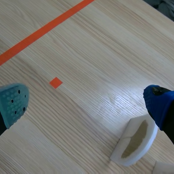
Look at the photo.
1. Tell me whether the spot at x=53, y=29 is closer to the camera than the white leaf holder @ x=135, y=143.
no
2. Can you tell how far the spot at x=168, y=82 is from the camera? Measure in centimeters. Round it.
33 cm
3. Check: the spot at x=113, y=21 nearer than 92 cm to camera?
yes
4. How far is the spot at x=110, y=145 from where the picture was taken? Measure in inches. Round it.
10 in
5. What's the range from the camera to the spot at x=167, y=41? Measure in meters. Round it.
0.39 m
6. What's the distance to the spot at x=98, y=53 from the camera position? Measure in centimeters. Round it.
34 cm
